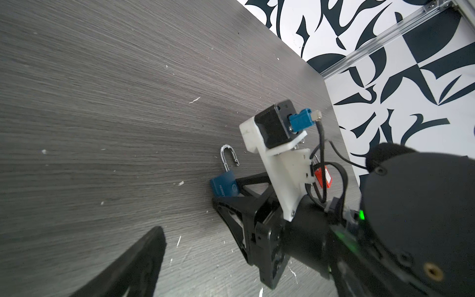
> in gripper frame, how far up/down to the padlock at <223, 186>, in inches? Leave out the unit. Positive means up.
-2.4
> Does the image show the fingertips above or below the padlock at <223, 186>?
below
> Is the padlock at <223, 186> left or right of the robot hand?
left
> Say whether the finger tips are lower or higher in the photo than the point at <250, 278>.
higher
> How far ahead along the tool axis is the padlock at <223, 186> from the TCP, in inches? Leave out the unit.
4.4
